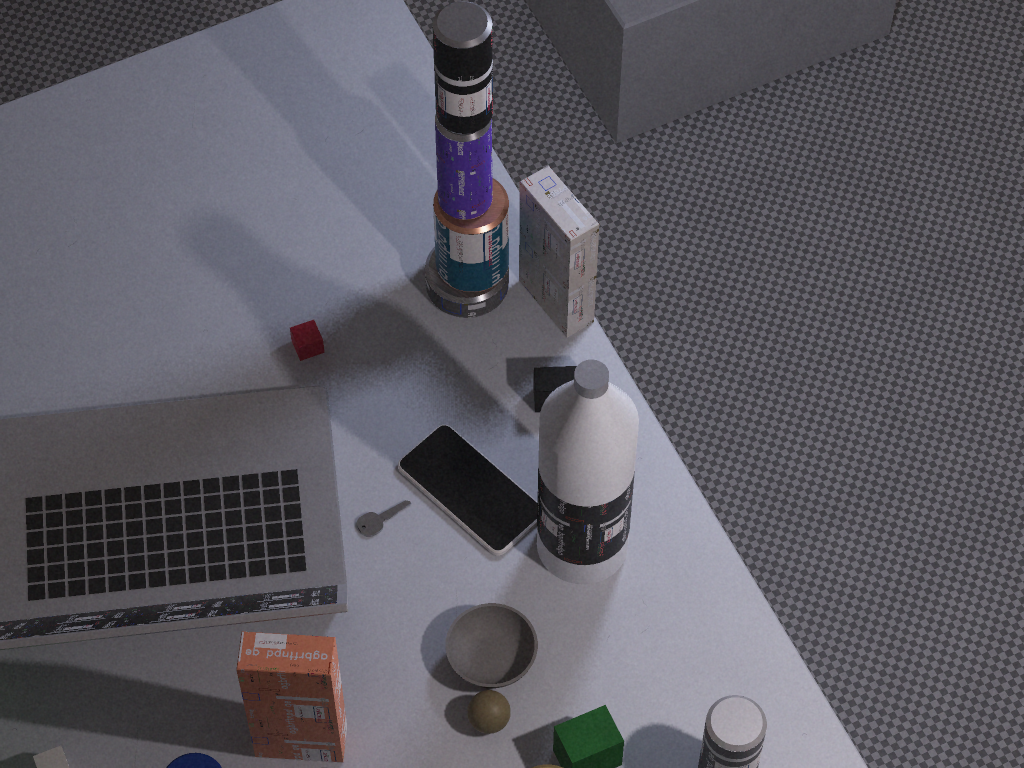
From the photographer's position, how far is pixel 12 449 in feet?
8.083

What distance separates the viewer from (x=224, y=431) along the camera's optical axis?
2.475 meters

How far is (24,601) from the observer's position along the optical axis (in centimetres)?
237.8

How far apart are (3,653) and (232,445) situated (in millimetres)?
298

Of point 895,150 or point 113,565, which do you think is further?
point 895,150

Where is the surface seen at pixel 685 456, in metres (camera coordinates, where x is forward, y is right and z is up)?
(3.277, 0.226, -0.094)

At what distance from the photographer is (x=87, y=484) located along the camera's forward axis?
244.4 cm

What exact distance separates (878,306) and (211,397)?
1.207 metres

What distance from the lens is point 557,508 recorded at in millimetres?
2291

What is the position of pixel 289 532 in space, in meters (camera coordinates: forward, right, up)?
(2.416, -0.213, -0.142)

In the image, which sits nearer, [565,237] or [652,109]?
[565,237]

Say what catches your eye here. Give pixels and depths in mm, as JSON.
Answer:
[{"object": "ball", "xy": [489, 711], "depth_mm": 2292}, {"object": "bowl", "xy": [491, 645], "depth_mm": 2364}]

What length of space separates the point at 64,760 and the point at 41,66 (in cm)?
157.3

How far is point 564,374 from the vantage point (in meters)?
2.477

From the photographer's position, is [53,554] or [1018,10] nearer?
[53,554]

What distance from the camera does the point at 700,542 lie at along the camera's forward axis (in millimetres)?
2425

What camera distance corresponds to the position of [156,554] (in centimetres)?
240.3

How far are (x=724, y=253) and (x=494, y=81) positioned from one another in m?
0.433
